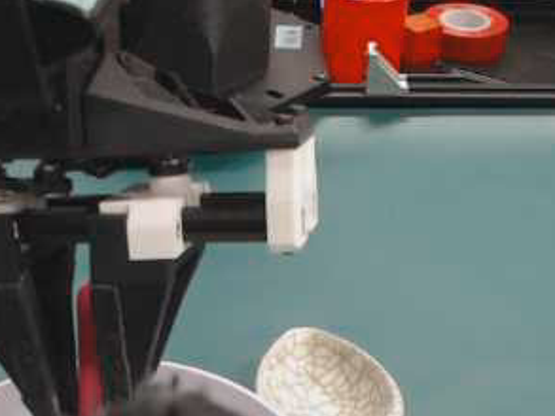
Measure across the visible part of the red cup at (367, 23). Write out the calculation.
Actual size ≈ 5.1 cm
Edge pixels: (322, 23), (404, 23)
Size in pixels = 404 − 322 = 82 px
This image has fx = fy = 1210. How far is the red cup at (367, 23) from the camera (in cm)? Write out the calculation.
Depth = focal length × actual size ÷ size in pixels = 1210 × 5.1 ÷ 82 = 75.3 cm
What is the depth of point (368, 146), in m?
0.688
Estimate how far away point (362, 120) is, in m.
0.713
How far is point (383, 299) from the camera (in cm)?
57.7
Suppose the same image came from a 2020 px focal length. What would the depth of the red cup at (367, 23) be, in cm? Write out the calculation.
Depth = focal length × actual size ÷ size in pixels = 2020 × 5.1 ÷ 82 = 125.6 cm
